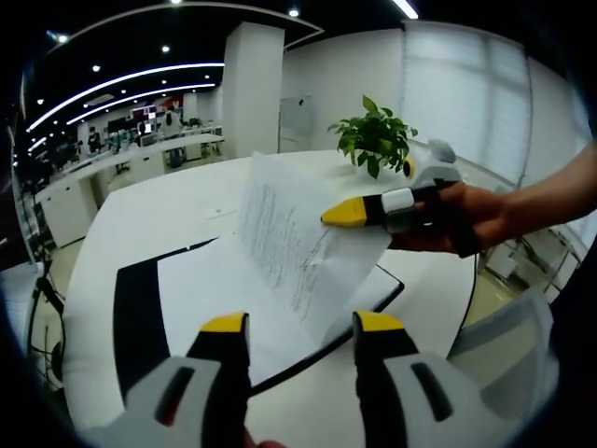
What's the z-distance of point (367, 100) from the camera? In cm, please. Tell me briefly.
Somewhere near 76.9 centimetres.
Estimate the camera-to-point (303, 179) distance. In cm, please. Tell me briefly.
25.1 centimetres.
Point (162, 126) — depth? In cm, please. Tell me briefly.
Roughly 307.1 centimetres from the viewpoint.
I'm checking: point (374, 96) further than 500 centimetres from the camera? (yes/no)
no
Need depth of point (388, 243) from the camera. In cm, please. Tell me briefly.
Depth: 19.2 centimetres.
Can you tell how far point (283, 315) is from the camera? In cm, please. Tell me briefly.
Roughly 25.2 centimetres.
